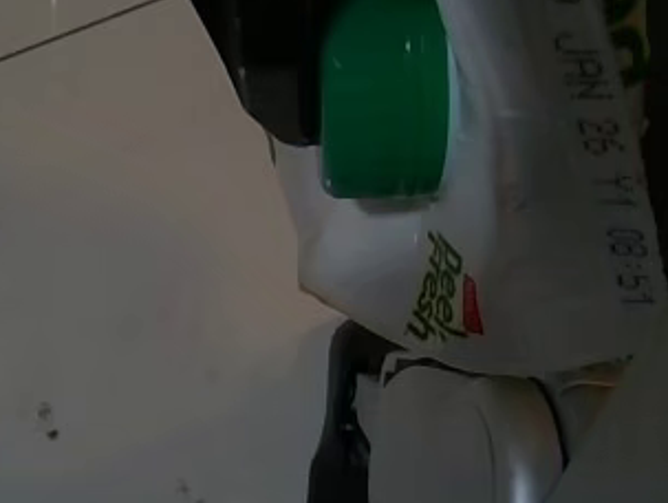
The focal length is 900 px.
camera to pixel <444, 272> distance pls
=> 0.101 metres.
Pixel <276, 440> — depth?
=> 0.575 metres.
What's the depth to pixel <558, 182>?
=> 0.082 metres.
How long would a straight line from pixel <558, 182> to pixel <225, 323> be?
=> 0.501 metres.
